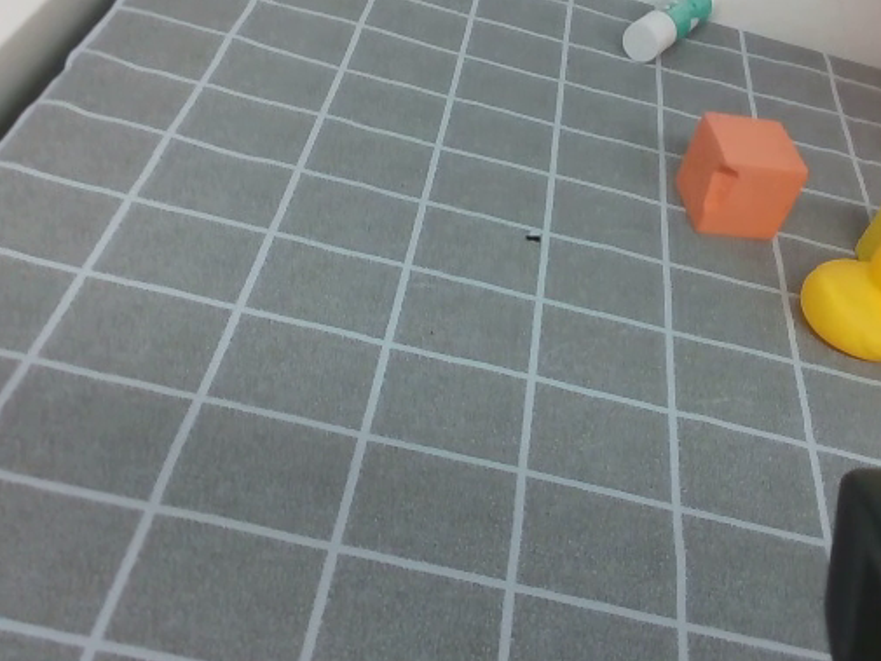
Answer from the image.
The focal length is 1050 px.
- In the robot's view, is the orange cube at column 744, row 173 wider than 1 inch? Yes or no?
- yes
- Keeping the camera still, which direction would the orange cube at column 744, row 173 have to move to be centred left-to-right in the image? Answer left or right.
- left
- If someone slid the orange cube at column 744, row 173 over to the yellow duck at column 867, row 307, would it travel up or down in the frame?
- down
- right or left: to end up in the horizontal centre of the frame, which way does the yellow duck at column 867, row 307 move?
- left
